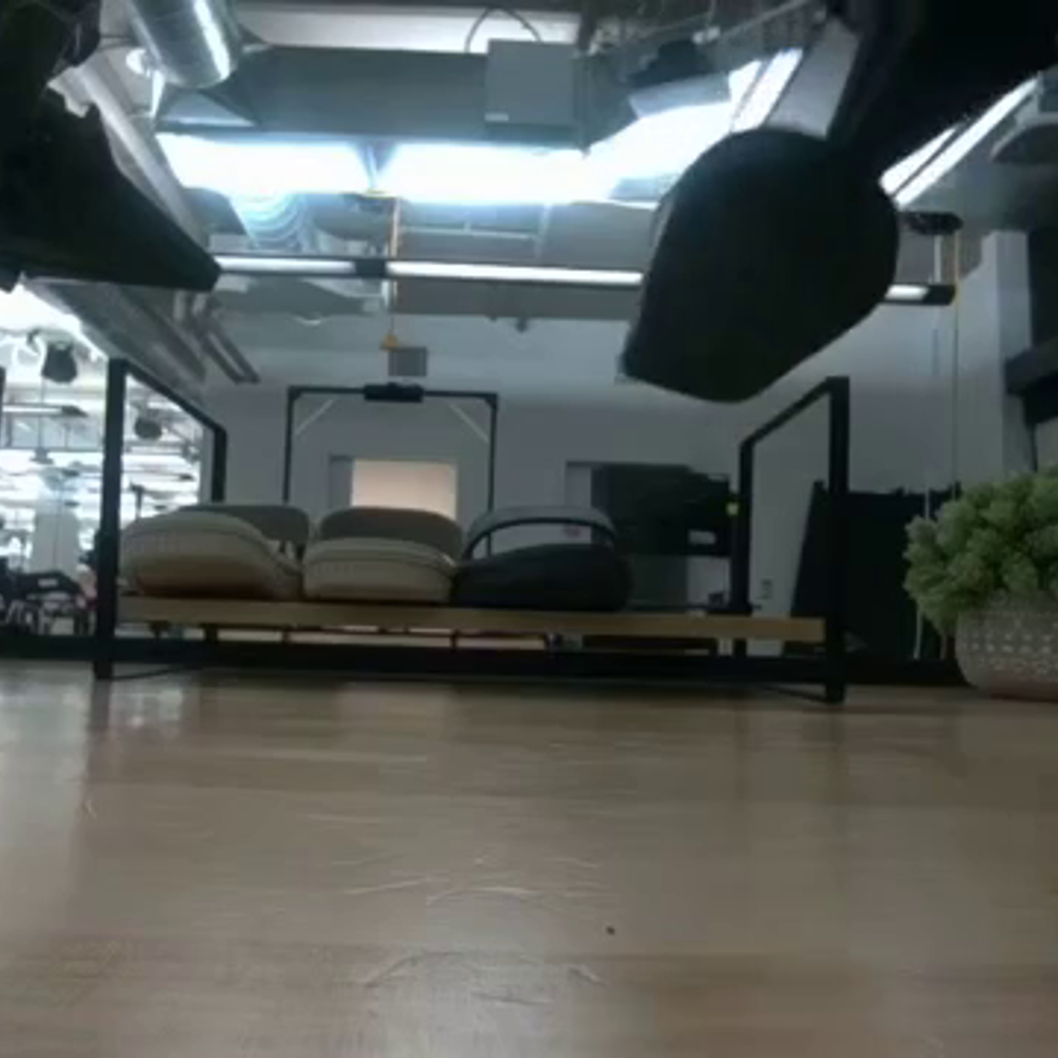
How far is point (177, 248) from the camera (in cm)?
40.0
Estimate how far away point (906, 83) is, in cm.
32.1
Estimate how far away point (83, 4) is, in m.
0.370
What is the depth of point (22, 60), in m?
0.299
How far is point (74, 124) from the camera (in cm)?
35.9
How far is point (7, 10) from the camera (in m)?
0.297
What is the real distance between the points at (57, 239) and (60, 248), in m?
0.004
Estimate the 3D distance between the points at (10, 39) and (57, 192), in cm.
6.5
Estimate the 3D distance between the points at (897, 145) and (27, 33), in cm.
28.9
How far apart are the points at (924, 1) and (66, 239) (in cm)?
31.5
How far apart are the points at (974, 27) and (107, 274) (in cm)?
33.5
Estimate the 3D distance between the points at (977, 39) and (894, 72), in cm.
2.9
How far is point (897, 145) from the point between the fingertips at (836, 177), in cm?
2.2
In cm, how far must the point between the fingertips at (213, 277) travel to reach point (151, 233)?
3.2
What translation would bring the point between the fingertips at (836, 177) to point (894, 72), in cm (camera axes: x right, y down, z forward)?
1.0, -2.6, -2.5
